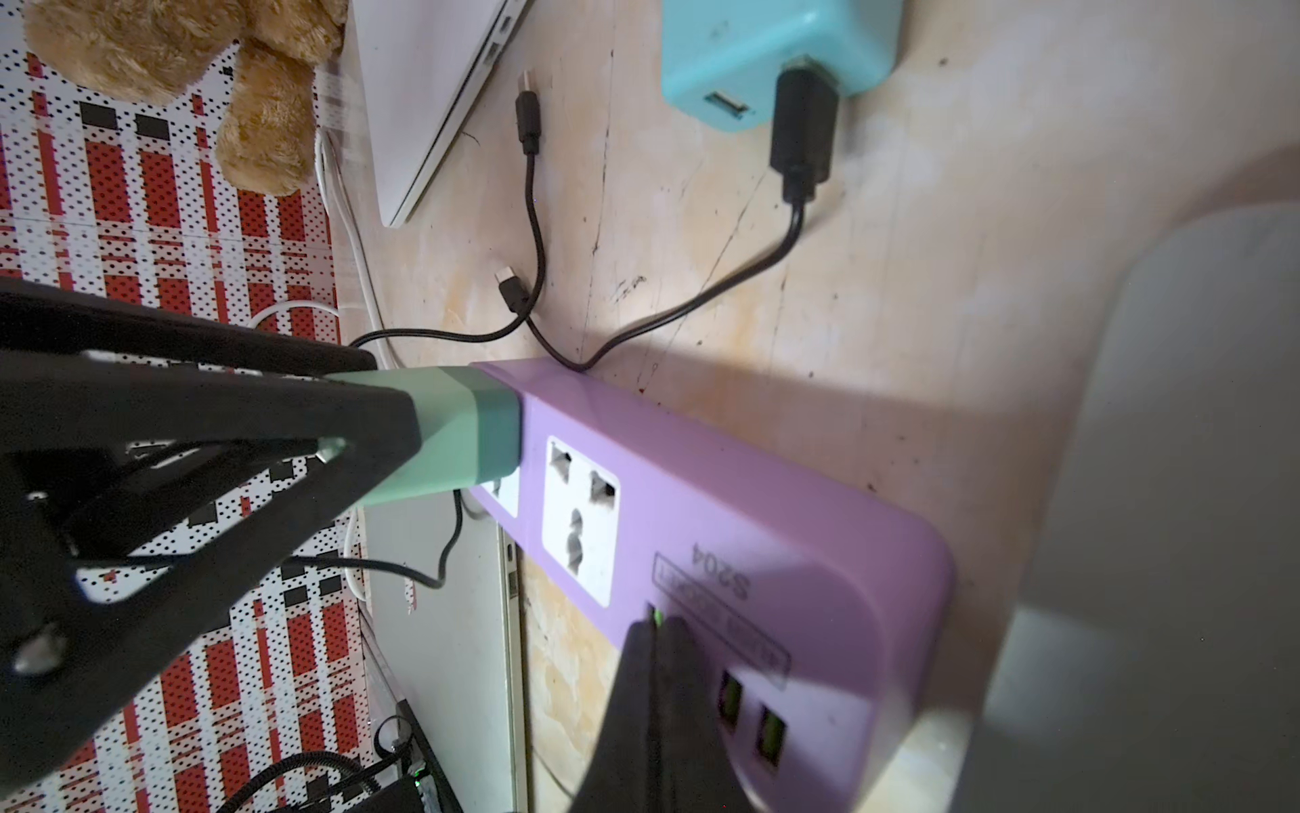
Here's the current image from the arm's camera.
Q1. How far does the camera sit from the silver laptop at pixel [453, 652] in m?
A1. about 0.275 meters

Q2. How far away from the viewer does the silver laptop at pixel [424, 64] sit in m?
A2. about 0.220 meters

